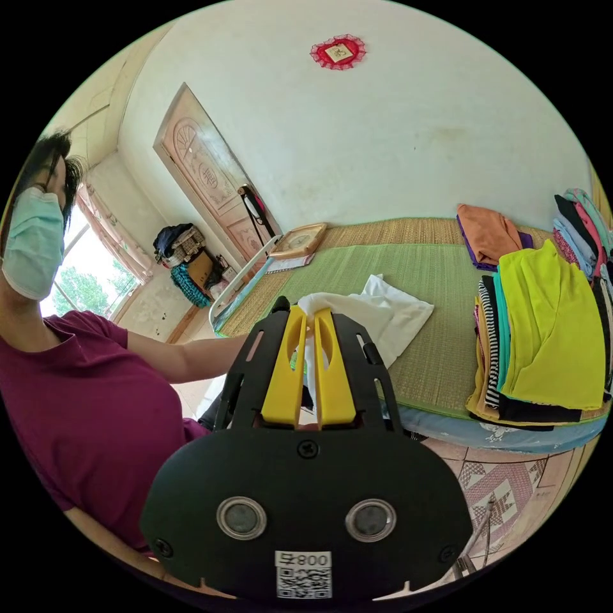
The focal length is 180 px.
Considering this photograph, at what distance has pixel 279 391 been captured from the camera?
6.7 centimetres

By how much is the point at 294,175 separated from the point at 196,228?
5.301ft

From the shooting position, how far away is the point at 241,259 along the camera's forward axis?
2130 millimetres

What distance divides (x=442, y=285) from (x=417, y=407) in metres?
0.423

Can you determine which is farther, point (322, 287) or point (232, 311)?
point (232, 311)

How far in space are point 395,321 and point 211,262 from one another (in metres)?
2.455

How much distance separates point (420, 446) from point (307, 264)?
3.246 ft

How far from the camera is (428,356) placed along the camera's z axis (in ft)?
1.380

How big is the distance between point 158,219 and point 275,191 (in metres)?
2.338

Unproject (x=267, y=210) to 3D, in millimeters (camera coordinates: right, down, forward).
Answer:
(-337, -802, 1291)

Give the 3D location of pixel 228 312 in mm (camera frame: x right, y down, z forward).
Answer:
(-490, 10, 1036)

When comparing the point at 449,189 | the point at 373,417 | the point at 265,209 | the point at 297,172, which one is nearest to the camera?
the point at 373,417

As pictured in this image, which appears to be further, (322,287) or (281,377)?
(322,287)

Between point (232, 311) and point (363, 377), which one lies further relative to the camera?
point (232, 311)

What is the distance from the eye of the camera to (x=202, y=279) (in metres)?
2.152

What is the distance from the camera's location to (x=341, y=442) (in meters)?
0.046

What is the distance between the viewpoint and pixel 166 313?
7.697 ft

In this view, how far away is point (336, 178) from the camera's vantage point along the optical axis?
0.864 m

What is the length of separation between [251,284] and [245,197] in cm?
72.5

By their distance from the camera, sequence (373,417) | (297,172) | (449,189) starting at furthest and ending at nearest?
1. (297,172)
2. (449,189)
3. (373,417)

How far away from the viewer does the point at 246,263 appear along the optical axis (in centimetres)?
214.8

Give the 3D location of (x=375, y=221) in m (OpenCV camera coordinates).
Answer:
(0.401, -0.544, 0.977)

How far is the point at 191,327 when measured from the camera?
2518mm
